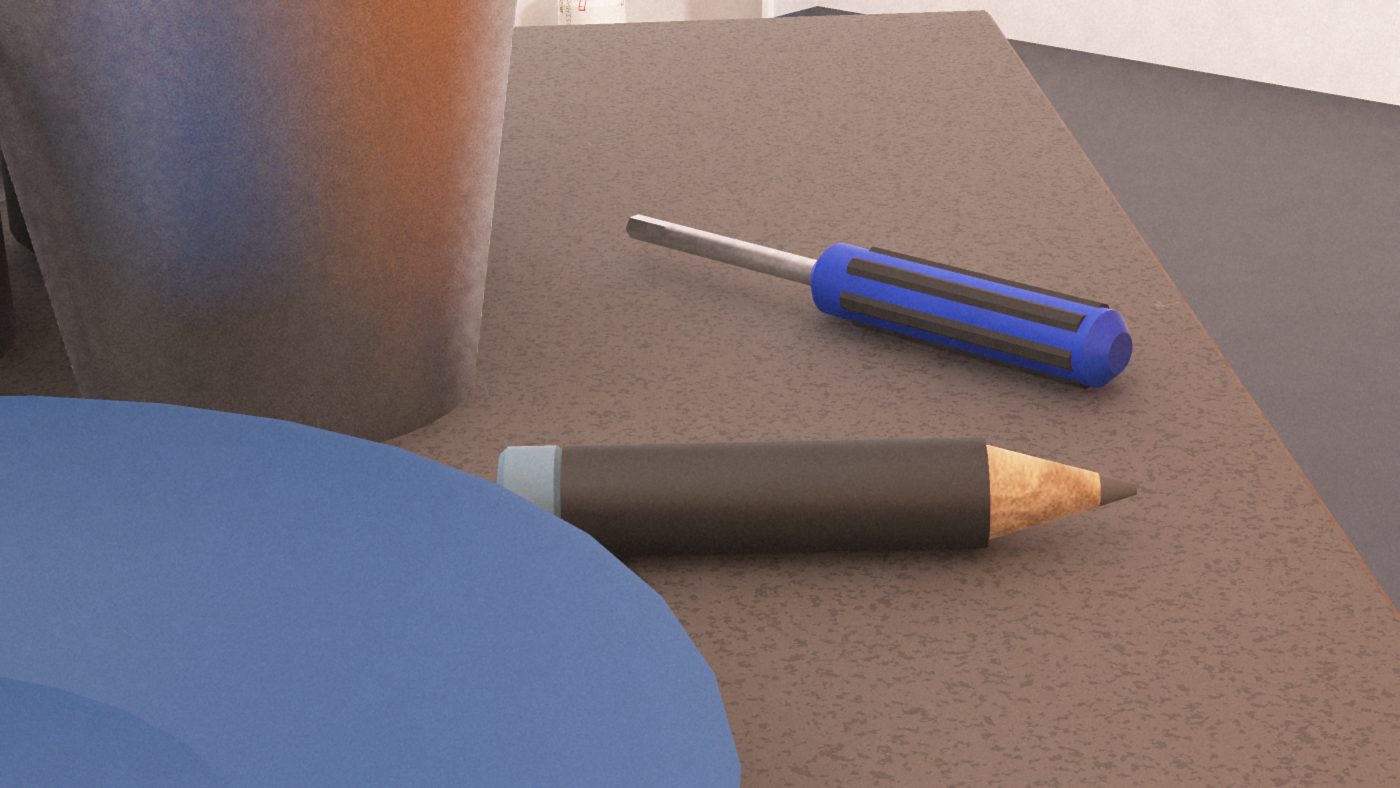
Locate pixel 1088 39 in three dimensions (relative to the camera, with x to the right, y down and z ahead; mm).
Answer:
(635, -580, 3918)

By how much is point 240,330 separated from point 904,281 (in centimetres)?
11.4

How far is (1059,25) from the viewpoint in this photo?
3.951 meters

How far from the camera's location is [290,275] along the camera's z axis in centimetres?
35.6

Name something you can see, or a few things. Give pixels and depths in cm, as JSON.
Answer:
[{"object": "marker", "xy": [801, 493], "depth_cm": 32.6}]

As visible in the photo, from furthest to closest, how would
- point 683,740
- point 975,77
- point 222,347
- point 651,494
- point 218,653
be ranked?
1. point 975,77
2. point 222,347
3. point 651,494
4. point 218,653
5. point 683,740

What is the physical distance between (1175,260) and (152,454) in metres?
2.669

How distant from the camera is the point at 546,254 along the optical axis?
1.524ft

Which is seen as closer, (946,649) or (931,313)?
(946,649)

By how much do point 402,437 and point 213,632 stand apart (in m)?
0.086

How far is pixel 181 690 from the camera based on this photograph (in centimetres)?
28.9

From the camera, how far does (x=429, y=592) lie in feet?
0.952

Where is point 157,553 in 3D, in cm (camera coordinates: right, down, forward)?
(-7.0, 2.1, 31.1)

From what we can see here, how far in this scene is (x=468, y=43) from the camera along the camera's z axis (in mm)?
358

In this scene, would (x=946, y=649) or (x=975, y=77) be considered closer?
(x=946, y=649)

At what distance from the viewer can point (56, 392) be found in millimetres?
402

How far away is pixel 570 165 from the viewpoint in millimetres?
523

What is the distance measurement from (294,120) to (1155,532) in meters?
0.136
